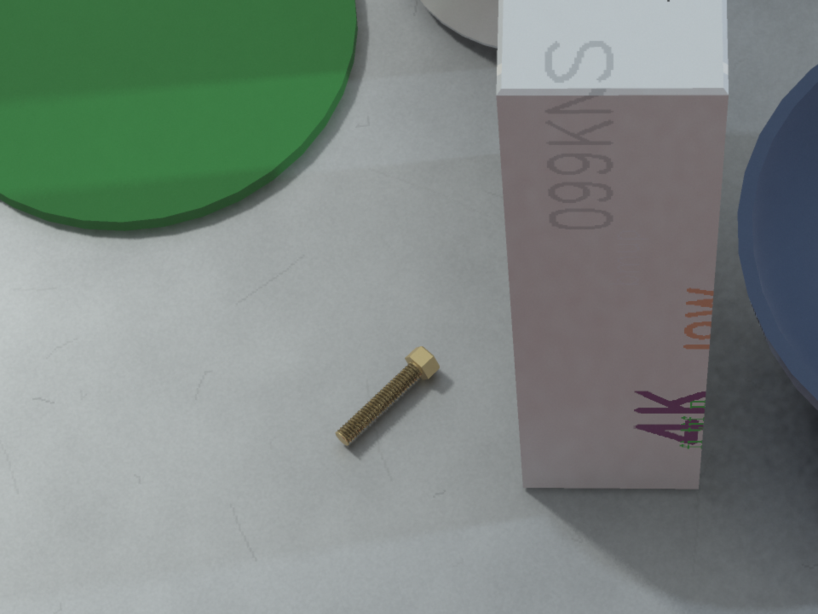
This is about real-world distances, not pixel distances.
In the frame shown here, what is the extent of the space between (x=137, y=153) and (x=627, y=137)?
193 mm

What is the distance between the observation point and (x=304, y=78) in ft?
1.997

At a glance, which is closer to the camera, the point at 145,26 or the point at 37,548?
the point at 37,548

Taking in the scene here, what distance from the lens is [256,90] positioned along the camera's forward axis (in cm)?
60.8

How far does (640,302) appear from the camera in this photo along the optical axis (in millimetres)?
486

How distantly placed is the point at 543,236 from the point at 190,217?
15.0 cm

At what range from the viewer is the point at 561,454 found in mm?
547

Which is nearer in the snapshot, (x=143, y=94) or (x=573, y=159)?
(x=573, y=159)

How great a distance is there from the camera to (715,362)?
0.574m

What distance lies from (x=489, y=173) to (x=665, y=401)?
0.314 feet

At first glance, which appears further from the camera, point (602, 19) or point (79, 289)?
point (79, 289)

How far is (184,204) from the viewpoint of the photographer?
0.596 meters

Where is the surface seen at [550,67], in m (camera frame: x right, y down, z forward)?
(0.022, -0.038, 0.426)

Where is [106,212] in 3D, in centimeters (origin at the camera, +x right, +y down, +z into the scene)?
(-6.7, -2.1, 59.6)

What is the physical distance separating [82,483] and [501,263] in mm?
103

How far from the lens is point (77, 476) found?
0.571 meters

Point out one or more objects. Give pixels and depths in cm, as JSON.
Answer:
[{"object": "box", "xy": [612, 232], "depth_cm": 46.3}]

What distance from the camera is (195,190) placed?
597 millimetres
